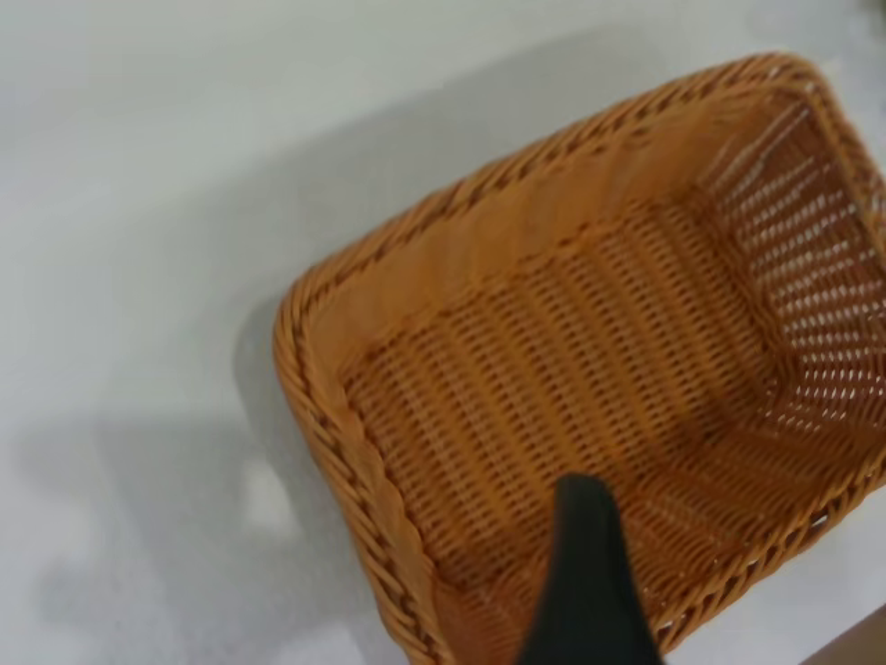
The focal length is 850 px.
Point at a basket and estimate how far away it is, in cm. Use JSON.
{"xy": [641, 305], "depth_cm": 45.5}
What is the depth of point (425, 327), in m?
0.417
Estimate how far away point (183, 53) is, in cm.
41.1
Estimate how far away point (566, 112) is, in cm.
47.1
